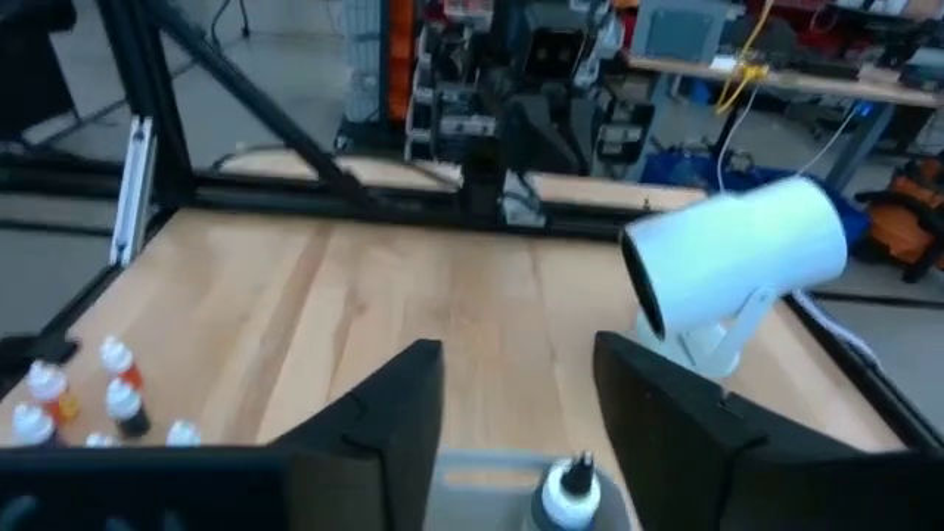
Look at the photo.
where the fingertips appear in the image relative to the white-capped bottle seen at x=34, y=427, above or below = above
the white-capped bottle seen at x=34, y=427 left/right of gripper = left
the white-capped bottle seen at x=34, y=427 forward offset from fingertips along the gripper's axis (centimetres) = 14.6
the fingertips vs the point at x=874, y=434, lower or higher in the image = higher
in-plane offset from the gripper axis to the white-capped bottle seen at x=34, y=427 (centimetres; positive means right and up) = (-28.6, -14.1)
